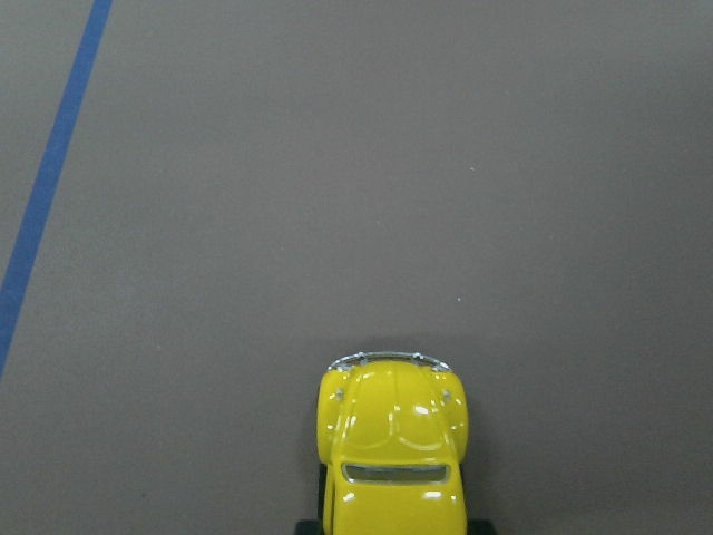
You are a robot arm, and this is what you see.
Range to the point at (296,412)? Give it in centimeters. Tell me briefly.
Along the camera's viewing axis, the point at (296,412) is 18.1 cm out.

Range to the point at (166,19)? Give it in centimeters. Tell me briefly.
Along the camera's viewing axis, the point at (166,19) is 27.0 cm out.

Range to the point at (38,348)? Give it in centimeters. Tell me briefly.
Along the camera's viewing axis, the point at (38,348) is 19.1 cm out.

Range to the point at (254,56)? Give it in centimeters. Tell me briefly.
Along the camera's viewing axis, the point at (254,56) is 25.8 cm out.

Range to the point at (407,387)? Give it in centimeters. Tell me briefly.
Along the camera's viewing axis, the point at (407,387) is 14.4 cm out.

